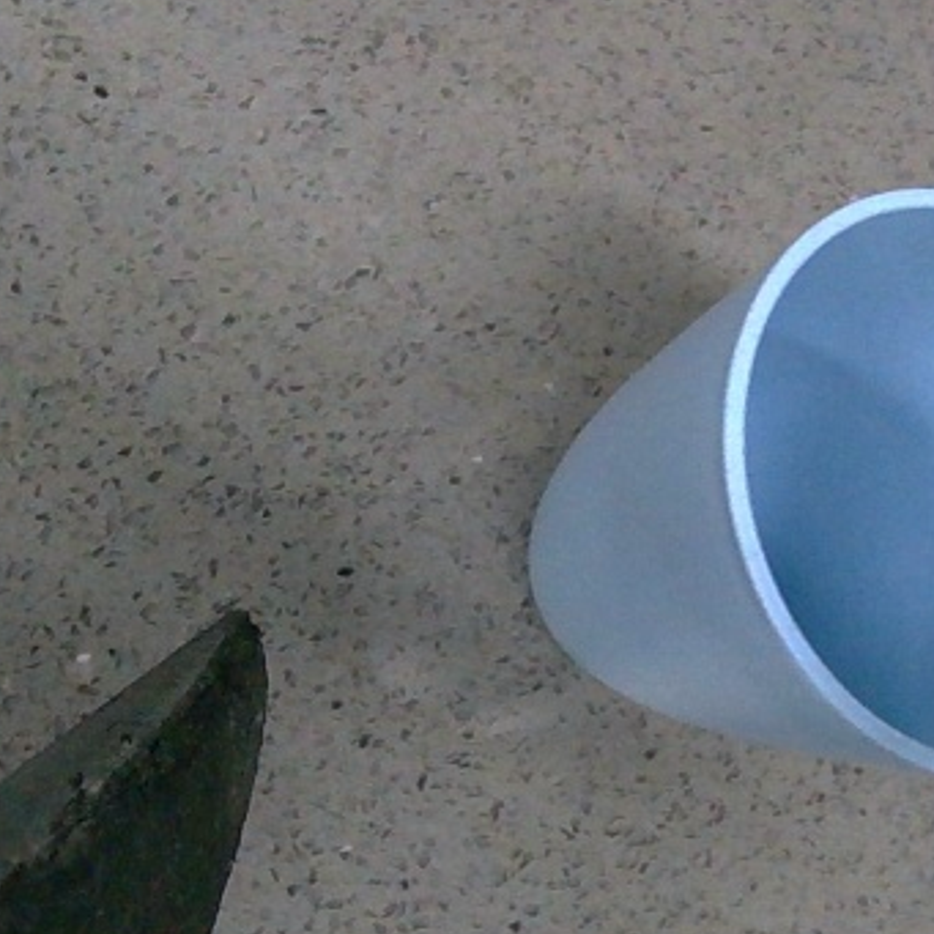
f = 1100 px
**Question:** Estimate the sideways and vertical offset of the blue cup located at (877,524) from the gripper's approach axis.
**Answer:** 4.0 centimetres right, 4.6 centimetres down

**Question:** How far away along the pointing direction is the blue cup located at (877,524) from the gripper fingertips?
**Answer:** 9.3 centimetres

